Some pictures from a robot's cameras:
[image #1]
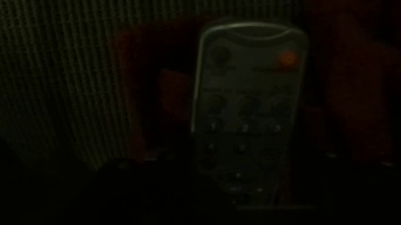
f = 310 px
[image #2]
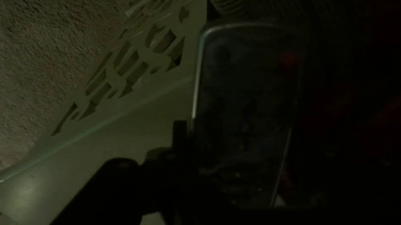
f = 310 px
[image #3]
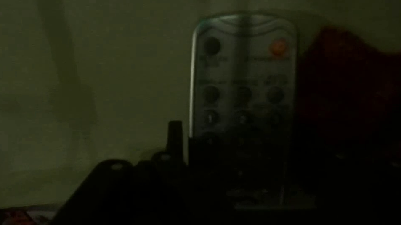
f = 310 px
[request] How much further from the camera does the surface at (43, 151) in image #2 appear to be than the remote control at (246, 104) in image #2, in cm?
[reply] 12.9 centimeters
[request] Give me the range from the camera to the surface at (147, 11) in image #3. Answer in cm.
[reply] 14.1 centimeters
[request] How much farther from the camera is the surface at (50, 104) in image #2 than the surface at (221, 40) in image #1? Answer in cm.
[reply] 100.4 centimeters
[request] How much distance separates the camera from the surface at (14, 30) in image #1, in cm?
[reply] 17.4 centimeters
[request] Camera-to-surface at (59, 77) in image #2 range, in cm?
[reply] 106.3 centimeters
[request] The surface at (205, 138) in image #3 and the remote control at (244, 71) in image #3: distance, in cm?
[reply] 3.5 centimeters
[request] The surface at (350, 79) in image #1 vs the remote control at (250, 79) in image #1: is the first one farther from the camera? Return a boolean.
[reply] true
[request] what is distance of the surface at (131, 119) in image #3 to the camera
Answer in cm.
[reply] 18.4 centimeters
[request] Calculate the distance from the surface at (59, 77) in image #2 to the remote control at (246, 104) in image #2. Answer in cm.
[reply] 106.9 centimeters
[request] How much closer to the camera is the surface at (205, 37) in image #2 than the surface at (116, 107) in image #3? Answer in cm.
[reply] 5.0 centimeters
